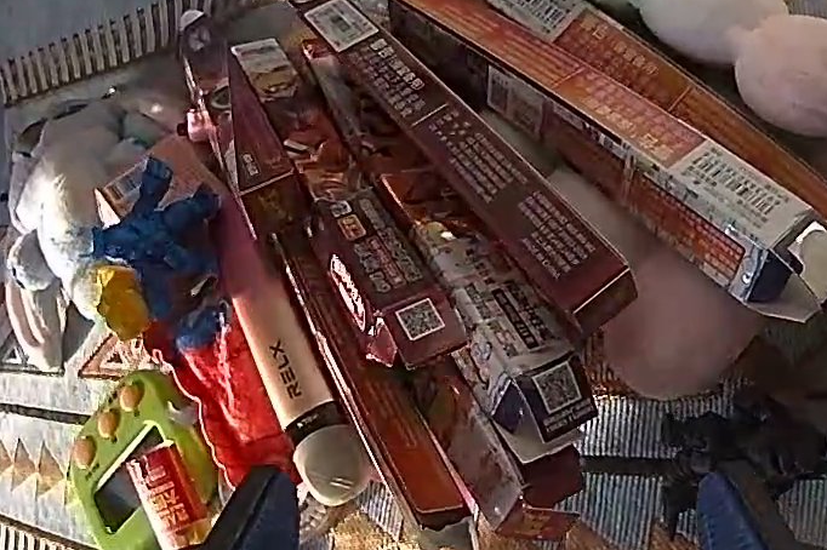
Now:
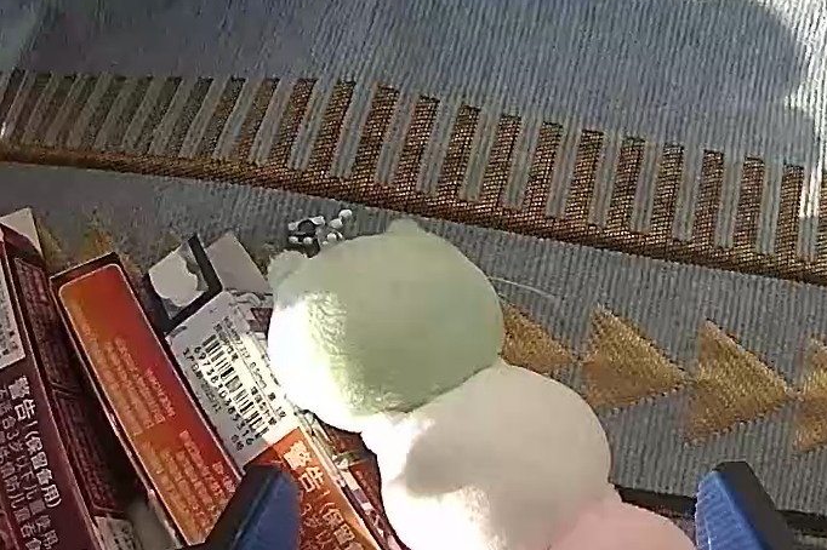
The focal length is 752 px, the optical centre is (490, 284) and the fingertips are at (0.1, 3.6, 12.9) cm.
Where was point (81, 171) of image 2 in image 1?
out of view
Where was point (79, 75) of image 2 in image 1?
out of view
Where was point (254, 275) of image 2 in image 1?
out of view
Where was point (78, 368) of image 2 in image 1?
[415, 40]
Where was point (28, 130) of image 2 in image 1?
out of view
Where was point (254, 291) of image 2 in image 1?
out of view
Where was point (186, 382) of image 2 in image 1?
[501, 12]
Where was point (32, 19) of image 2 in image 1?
out of view
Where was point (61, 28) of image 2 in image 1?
out of view
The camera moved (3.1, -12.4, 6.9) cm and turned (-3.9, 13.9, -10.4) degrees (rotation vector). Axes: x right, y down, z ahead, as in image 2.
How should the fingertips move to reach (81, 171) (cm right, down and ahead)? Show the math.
In image 1: out of view, so can't triangulate
Depth ≈ 18.6 cm
Right of the camera ≈ -11.4 cm
Down from the camera ≈ -3.2 cm
Offset = (right, down, depth) - fingertips = (-11.4, -3.2, 18.6) - (0.1, 3.6, 12.9) = (-11.5, -6.8, 5.7) cm
Would the fingertips close on that exact spot? no
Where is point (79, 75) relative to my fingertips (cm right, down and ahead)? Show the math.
In image 1: out of view, so can't triangulate
Depth ≈ 19.7 cm
Right of the camera ≈ -12.5 cm
Down from the camera ≈ -6.3 cm
Offset = (right, down, depth) - fingertips = (-12.5, -6.3, 19.7) - (0.1, 3.6, 12.9) = (-12.6, -9.9, 6.8) cm
Would the fingertips close on that exact spot? no
